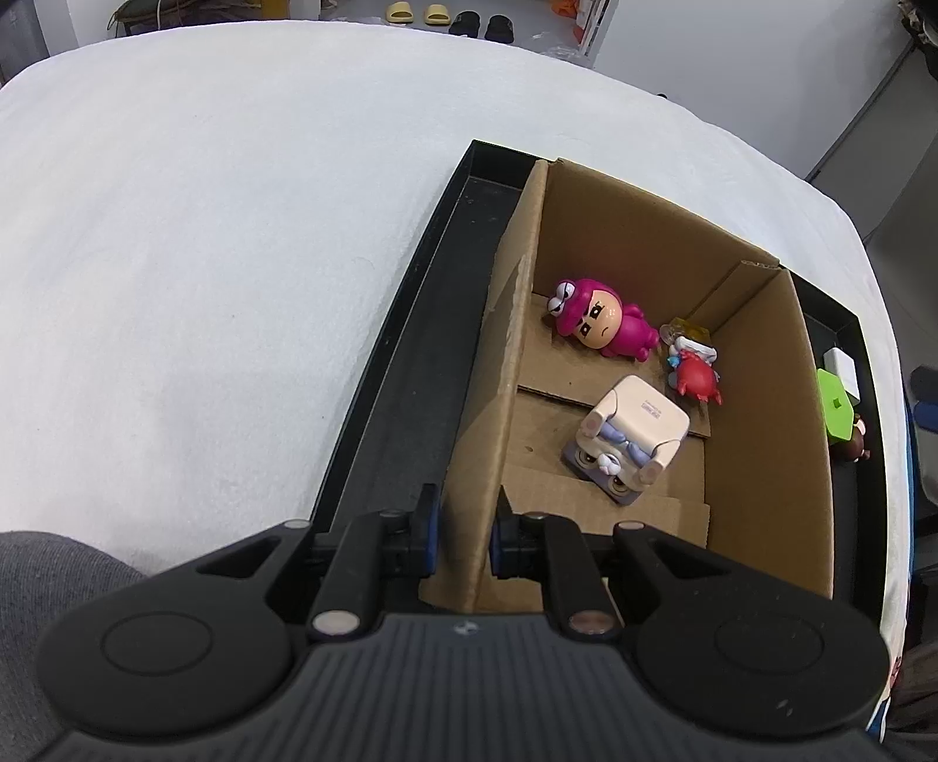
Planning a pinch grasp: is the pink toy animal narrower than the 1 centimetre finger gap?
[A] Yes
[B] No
[B]
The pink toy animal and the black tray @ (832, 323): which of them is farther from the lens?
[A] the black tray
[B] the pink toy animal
[A]
